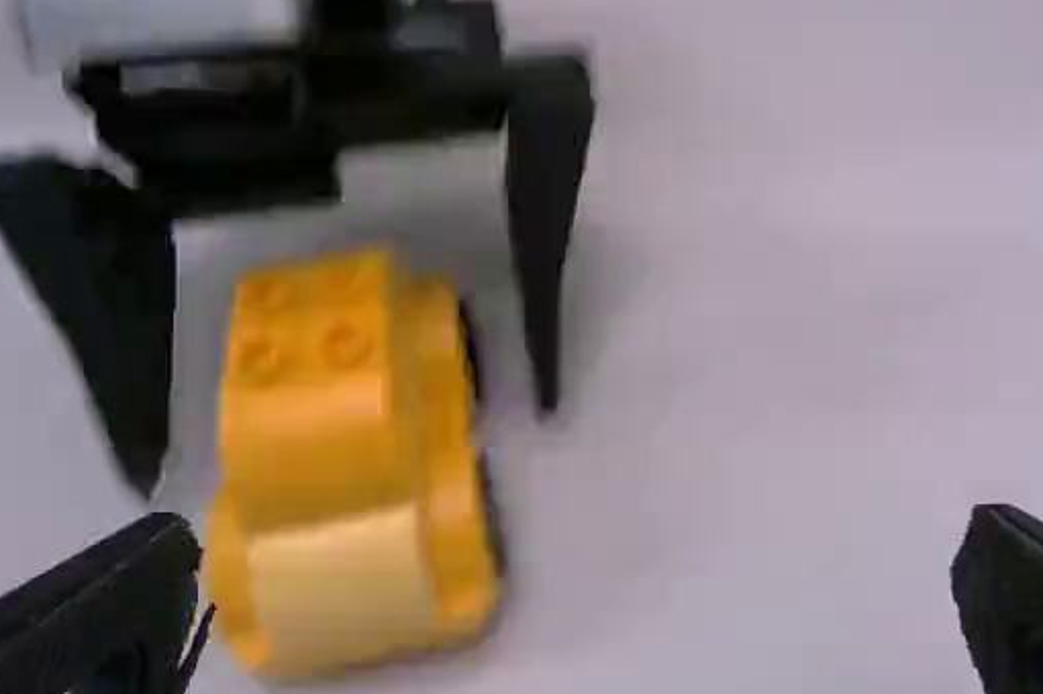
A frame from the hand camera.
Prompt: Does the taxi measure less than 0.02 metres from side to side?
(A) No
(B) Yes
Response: (A)

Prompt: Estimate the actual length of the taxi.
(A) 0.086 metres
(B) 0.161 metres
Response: (A)

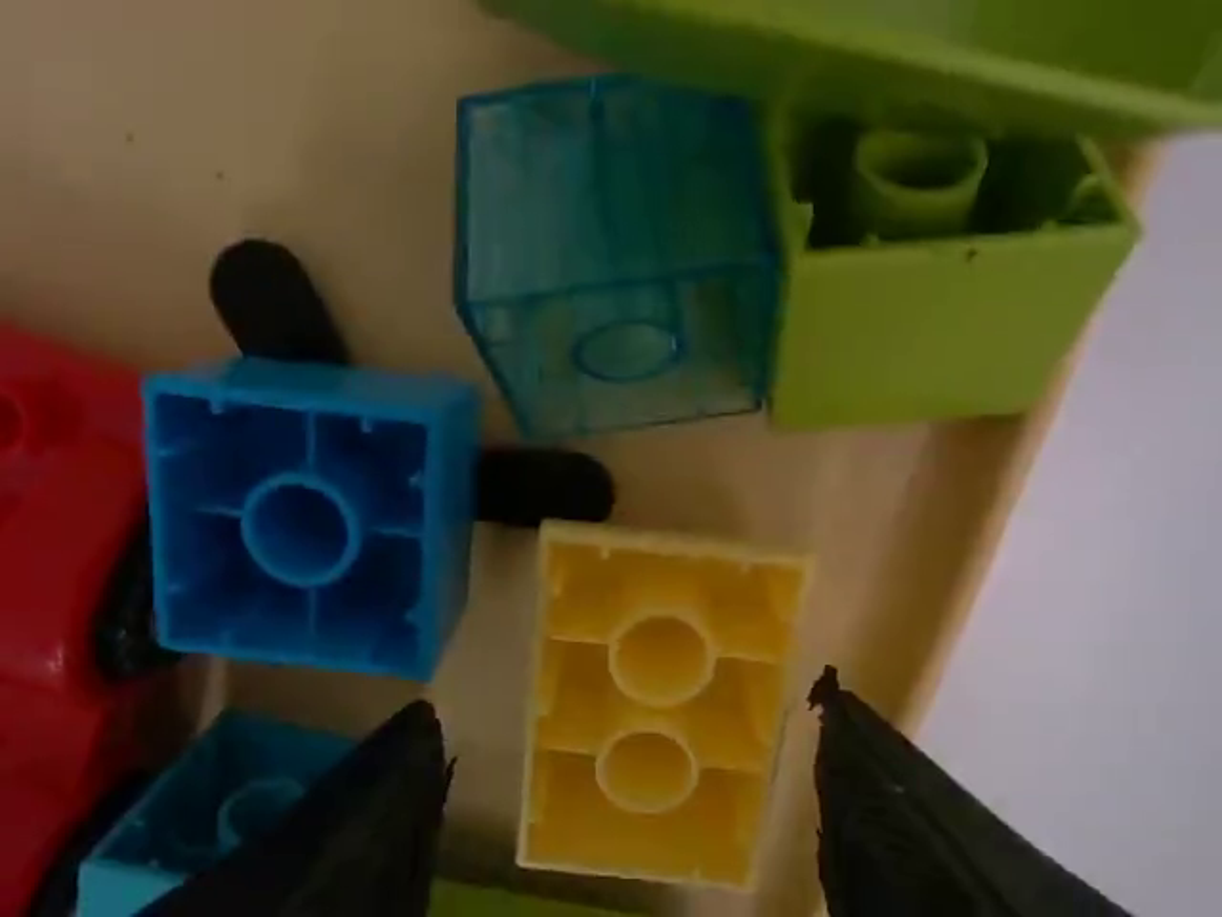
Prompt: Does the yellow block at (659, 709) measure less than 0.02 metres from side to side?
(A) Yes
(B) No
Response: (B)

